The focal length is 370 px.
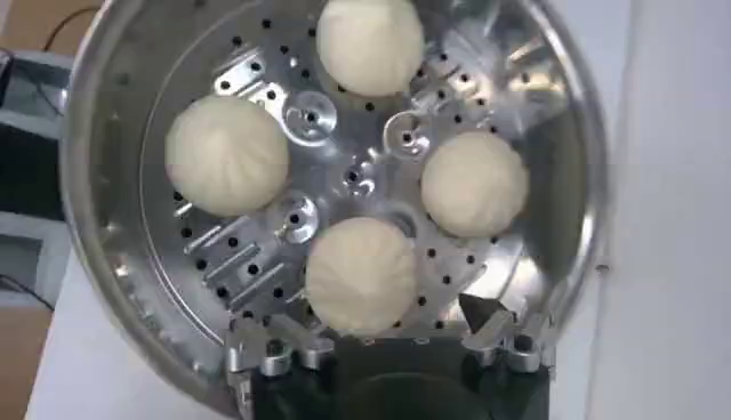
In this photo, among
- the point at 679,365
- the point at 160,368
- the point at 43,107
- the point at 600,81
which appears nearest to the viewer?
the point at 160,368

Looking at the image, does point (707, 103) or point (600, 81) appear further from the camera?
point (600, 81)

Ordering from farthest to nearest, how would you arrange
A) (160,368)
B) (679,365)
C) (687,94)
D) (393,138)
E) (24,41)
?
(24,41) → (687,94) → (679,365) → (393,138) → (160,368)

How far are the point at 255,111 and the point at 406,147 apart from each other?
0.352 feet

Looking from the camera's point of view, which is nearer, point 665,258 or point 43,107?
point 665,258

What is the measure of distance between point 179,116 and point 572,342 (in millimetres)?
476

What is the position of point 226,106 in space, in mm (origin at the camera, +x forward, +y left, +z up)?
(222, 85, 65)

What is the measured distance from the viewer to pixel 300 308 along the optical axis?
0.254m

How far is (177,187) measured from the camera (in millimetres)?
229

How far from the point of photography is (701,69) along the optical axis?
39.1 cm

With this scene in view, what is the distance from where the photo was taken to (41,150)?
73.2 centimetres

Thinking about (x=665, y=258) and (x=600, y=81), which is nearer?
(x=665, y=258)

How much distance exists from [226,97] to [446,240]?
0.175 metres

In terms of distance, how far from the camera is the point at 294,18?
0.892 ft

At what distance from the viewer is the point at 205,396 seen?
0.175m

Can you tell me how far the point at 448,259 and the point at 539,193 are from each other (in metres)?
0.077

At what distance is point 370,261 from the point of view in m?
0.223

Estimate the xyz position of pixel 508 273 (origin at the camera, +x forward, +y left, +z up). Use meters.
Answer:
(0.266, -0.100, -0.041)

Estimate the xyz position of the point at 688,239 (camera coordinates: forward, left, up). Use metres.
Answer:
(0.371, -0.323, -0.024)

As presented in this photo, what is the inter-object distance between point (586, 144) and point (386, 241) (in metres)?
0.137

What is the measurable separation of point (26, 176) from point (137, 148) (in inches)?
27.59

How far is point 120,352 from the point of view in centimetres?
36.6

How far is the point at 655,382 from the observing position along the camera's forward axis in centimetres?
37.3
